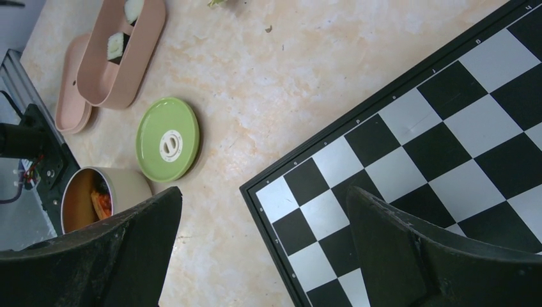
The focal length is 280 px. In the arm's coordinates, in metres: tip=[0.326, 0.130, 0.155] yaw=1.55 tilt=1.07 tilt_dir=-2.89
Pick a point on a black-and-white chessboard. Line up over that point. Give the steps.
Black-and-white chessboard: at (435, 145)
Where the gripper would land: (324, 194)
Error right in the image ≈ 0.092 m
Error up in the image ≈ 0.038 m
Image right, in the arm's axes = (cos(yaw), sin(yaw)) = (cos(1.55), sin(1.55)) = (0.021, 1.000)
Image up, in the arm's axes = (-sin(yaw), cos(yaw)) = (-1.000, 0.021)
Move = error right × image right + error up × image up = 0.092 × (0.021, 1.000) + 0.038 × (-1.000, 0.021) = (-0.036, 0.093) m
Goal = tip + move = (0.326, 0.130) + (-0.036, 0.093) = (0.290, 0.223) m
Length of the move = √((-0.036)² + 0.093²) = 0.100 m
Lined up to begin with (within 0.02 m)? 0.100 ≥ 0.02, so no
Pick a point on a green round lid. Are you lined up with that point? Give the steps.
Green round lid: at (168, 130)
Where the gripper would land: (324, 194)
Error right in the image ≈ -0.217 m
Error up in the image ≈ 0.084 m
Image right, in the arm's axes = (cos(yaw), sin(yaw)) = (cos(1.55), sin(1.55)) = (0.021, 1.000)
Image up, in the arm's axes = (-sin(yaw), cos(yaw)) = (-1.000, 0.021)
Move = error right × image right + error up × image up = -0.217 × (0.021, 1.000) + 0.084 × (-1.000, 0.021) = (-0.089, -0.215) m
Goal = tip + move = (0.326, 0.130) + (-0.089, -0.215) = (0.237, -0.085) m
Length of the move = √((-0.089)² + (-0.215)²) = 0.233 m
Lined up (within 0.02 m)? 0.233 ≥ 0.02, so no
